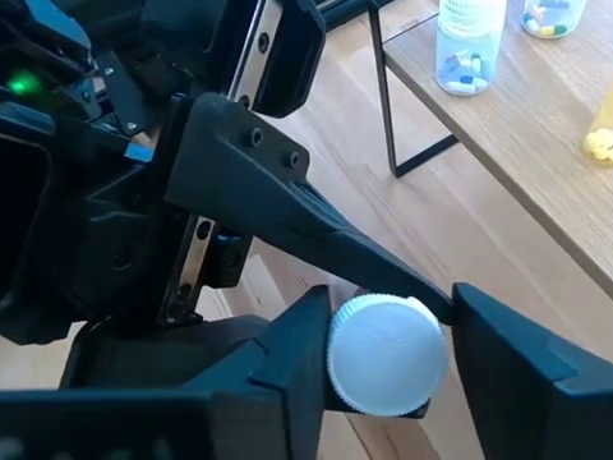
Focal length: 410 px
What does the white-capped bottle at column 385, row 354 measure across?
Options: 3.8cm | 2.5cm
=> 2.5cm
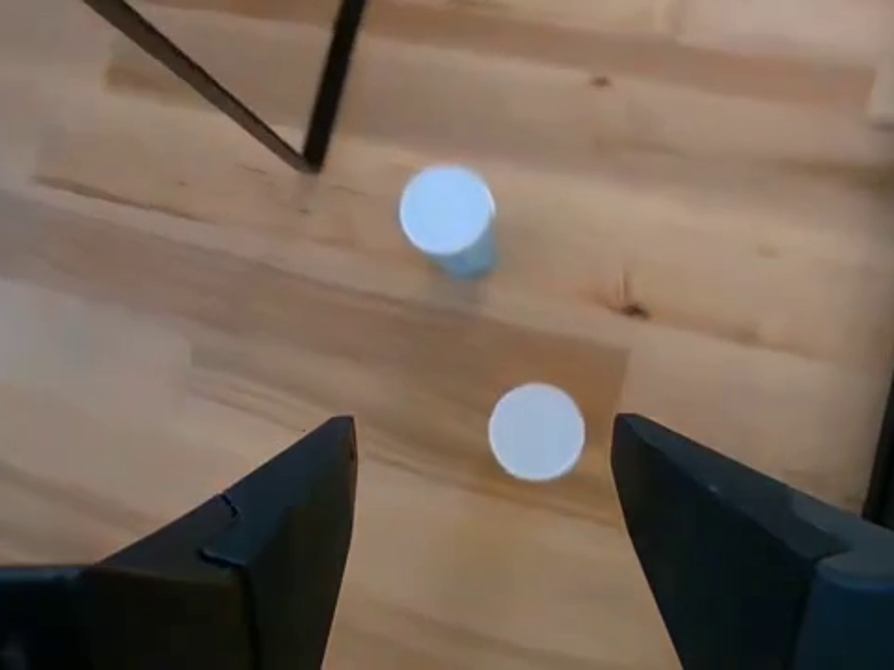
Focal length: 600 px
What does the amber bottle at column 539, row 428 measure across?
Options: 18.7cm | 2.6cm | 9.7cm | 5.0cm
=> 2.6cm
